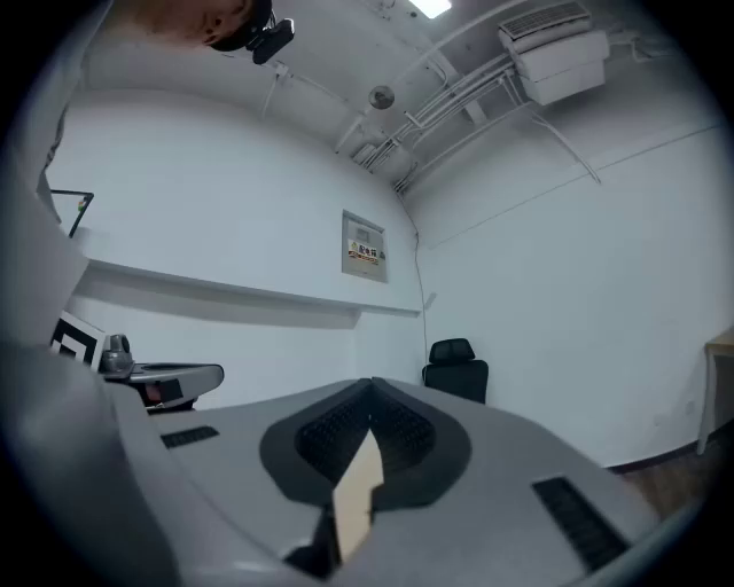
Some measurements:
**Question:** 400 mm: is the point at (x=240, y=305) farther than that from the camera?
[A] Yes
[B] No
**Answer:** [A] Yes

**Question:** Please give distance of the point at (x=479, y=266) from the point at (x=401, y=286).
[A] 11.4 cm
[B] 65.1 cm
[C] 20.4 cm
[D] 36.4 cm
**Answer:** [B] 65.1 cm

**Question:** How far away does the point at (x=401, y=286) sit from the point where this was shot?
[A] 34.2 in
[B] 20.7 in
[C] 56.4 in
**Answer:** [C] 56.4 in

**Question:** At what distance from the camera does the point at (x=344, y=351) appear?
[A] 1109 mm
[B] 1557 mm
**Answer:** [A] 1109 mm

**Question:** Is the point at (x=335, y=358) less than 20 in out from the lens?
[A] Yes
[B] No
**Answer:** [B] No

